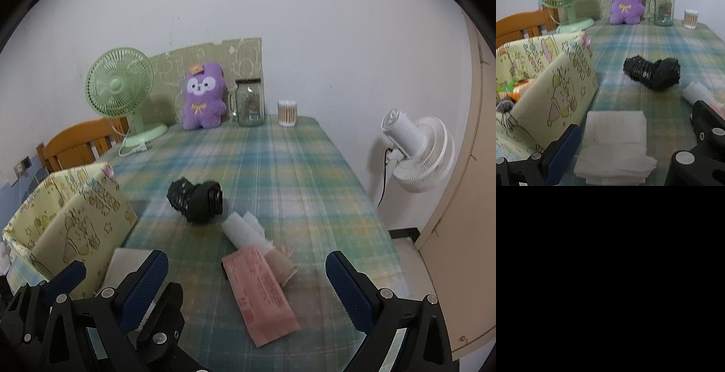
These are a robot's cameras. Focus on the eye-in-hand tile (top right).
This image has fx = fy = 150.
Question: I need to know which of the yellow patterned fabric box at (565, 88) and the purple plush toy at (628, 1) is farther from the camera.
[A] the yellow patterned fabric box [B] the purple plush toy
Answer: [B] the purple plush toy

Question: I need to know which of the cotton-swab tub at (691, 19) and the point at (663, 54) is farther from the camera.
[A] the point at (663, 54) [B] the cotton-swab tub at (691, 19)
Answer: [B] the cotton-swab tub at (691, 19)

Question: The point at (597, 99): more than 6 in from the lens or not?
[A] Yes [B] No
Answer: [A] Yes

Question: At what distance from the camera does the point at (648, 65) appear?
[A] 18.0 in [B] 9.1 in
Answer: [B] 9.1 in

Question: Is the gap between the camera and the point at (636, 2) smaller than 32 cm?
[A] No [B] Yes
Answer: [A] No

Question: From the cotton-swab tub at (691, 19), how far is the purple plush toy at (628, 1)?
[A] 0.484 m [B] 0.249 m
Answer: [B] 0.249 m

